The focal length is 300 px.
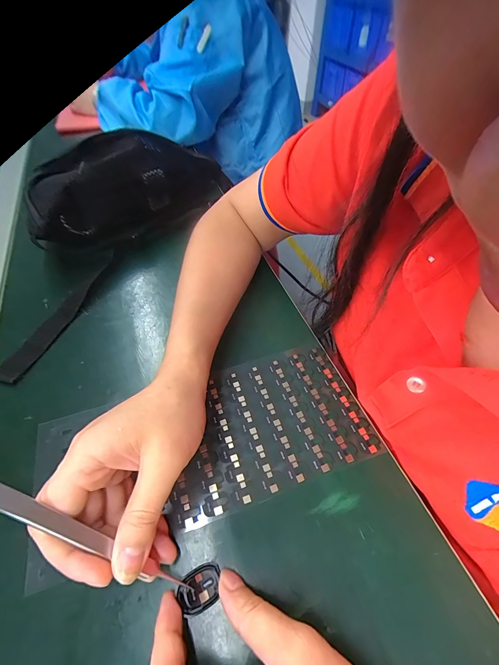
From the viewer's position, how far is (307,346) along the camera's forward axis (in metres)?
0.291

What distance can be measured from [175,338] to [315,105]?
8.809 ft

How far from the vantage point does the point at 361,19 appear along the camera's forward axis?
1.930m

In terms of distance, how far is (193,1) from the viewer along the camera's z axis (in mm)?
487

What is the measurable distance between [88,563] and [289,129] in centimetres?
83.5

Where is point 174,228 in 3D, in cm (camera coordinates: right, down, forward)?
(-10.3, -14.4, 41.0)

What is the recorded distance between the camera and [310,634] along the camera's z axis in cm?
14.0

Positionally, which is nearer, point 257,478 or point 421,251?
point 421,251

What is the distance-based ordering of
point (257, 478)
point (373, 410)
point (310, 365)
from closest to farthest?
point (257, 478) → point (373, 410) → point (310, 365)

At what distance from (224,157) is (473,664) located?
80.2cm

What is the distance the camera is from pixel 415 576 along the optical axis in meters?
0.186

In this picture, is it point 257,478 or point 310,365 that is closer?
point 257,478

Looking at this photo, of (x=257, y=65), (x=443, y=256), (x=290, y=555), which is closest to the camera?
(x=443, y=256)

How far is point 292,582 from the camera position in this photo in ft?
0.602

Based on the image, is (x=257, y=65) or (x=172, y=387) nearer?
(x=172, y=387)

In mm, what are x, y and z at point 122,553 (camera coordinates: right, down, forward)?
(-65, 114, 153)

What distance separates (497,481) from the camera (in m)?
0.164

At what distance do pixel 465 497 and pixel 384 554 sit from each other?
0.063 metres

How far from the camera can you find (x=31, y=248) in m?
0.319

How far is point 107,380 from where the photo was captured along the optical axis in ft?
0.880

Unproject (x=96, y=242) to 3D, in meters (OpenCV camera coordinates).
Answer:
(-0.191, -0.112, 0.373)

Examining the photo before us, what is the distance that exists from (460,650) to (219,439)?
0.184 m

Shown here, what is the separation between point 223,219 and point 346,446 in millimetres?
247
